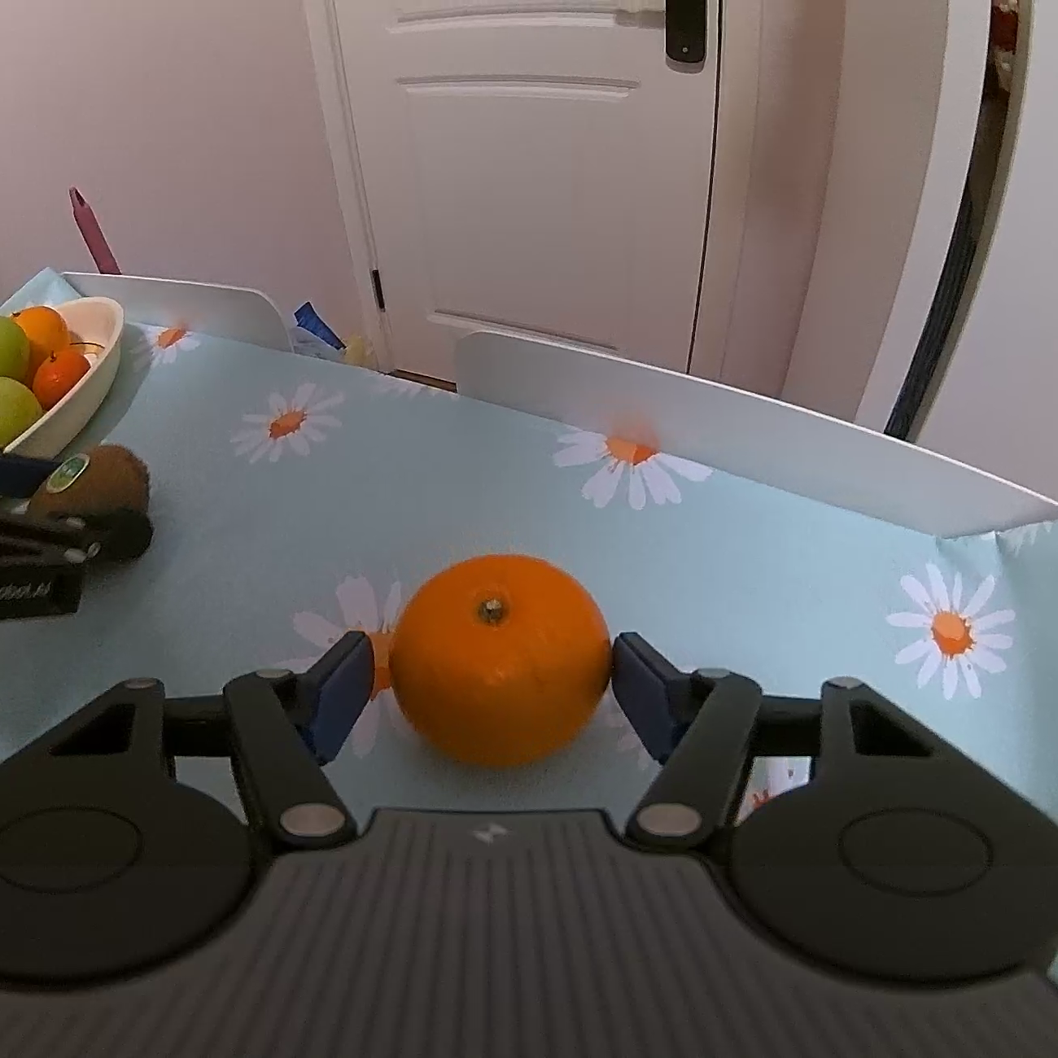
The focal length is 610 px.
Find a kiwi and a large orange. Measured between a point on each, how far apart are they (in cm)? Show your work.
Kiwi: at (102, 485), depth: about 20.2 cm
Large orange: at (499, 656), depth: about 12.0 cm
Difference across the image: about 15.6 cm
Depth difference = 20.2 - 12.0 = 8.2 cm
Straight-line distance = sqrt(difference across the image^2 + depth difference^2) = sqrt(15.6^2 + 8.2^2) = 17.6 cm
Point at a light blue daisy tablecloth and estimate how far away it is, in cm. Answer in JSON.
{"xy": [481, 489], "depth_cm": 23.1}
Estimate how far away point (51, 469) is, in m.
0.213
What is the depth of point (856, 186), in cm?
38.6
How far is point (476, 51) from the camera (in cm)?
89.1
